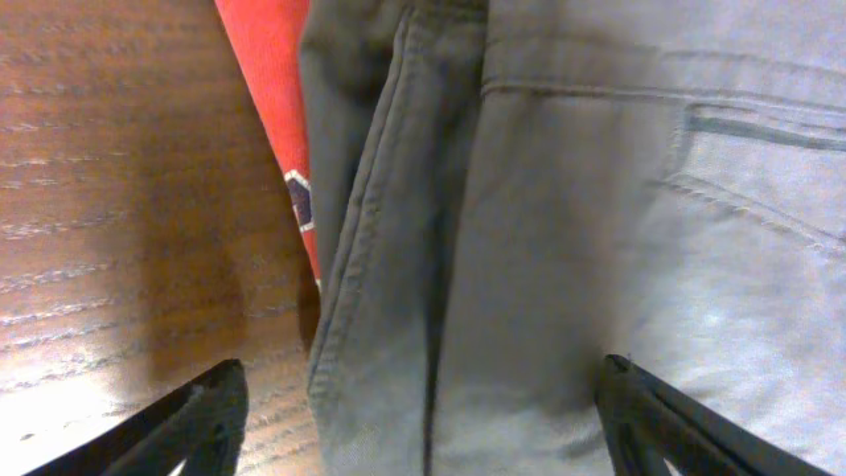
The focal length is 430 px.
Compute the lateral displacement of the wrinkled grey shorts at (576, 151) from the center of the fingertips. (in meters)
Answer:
Right 0.042m.
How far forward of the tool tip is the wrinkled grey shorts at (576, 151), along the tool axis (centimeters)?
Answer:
4.2cm.
